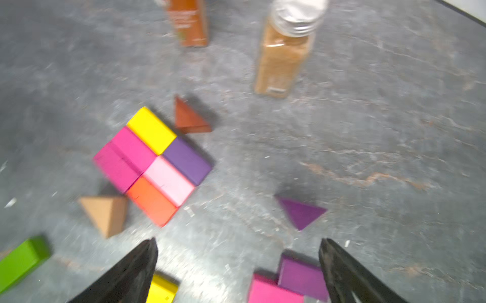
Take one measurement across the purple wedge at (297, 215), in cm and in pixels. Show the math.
Actual size: about 2.6 cm
Endpoints: (295, 226), (301, 203)
Size in pixels = sqrt((301 - 295)^2 + (226 - 203)^2) = 24 px
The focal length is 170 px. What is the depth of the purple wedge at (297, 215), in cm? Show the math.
Depth = focal length * actual size / size in pixels = 170 * 2.6 / 24 = 18.4 cm
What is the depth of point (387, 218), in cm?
22.2
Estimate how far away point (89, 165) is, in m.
0.230
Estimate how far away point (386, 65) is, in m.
0.254
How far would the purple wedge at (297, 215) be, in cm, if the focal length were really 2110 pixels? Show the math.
Depth = focal length * actual size / size in pixels = 2110 * 2.6 / 24 = 228.6 cm
